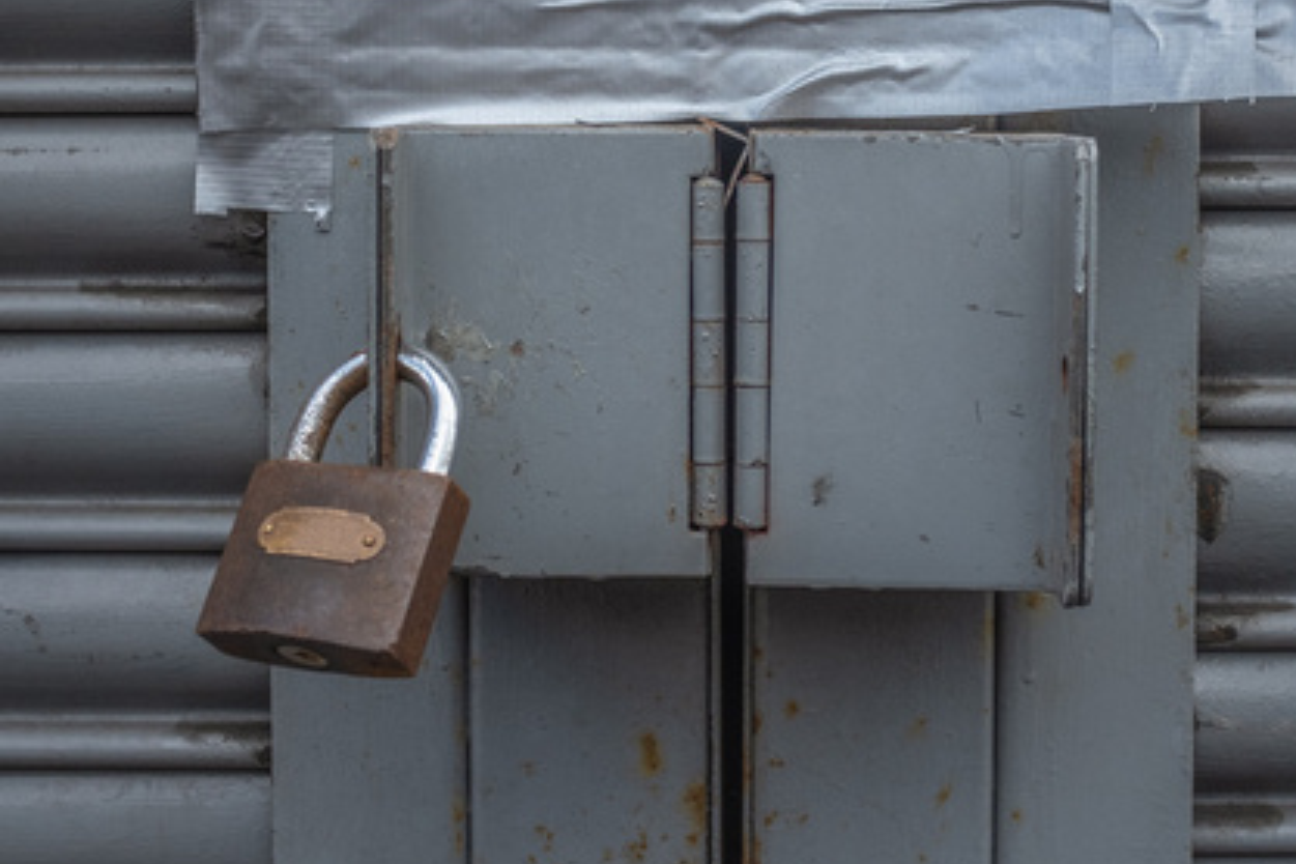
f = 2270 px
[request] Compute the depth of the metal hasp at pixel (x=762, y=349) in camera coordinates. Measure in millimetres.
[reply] 790 millimetres
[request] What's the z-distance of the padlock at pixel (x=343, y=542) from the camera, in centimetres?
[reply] 70.9 centimetres
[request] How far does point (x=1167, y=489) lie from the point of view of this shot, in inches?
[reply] 33.9 inches
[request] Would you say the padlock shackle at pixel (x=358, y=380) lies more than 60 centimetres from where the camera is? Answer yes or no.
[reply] yes
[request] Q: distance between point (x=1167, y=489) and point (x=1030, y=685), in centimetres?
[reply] 9.1 centimetres
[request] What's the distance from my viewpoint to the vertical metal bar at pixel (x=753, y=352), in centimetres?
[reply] 79.1 centimetres
